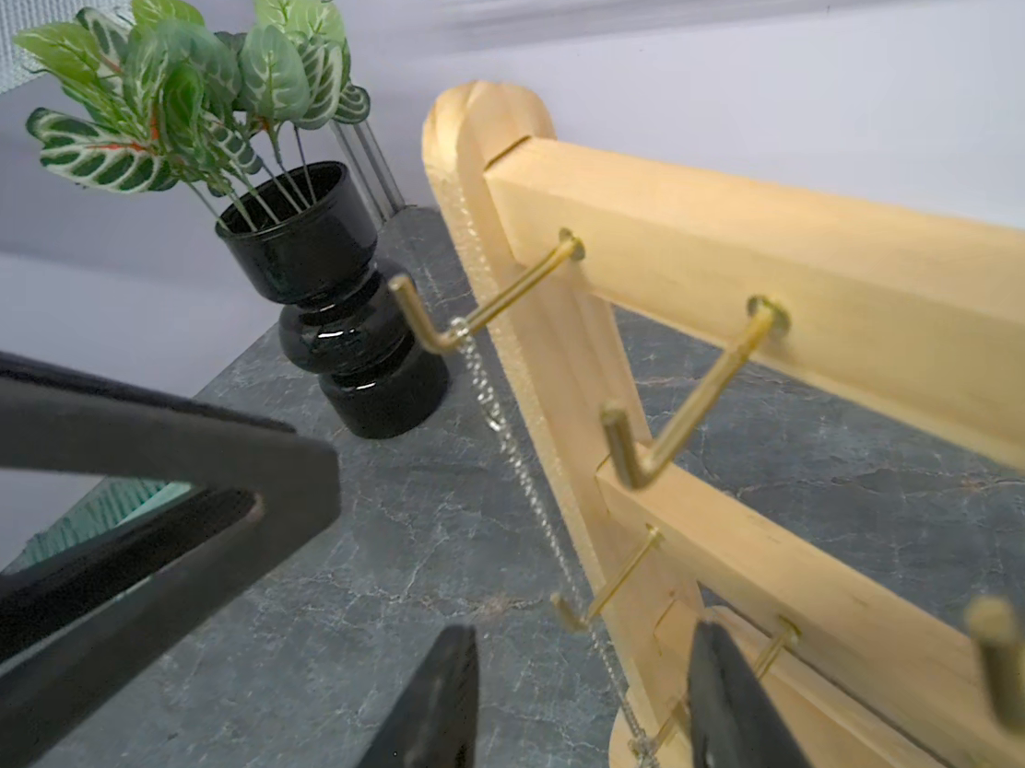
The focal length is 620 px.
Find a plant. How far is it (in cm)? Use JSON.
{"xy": [176, 88], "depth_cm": 33.8}
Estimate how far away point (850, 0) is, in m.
0.435
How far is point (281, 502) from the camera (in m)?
0.106
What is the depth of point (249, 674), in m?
0.363
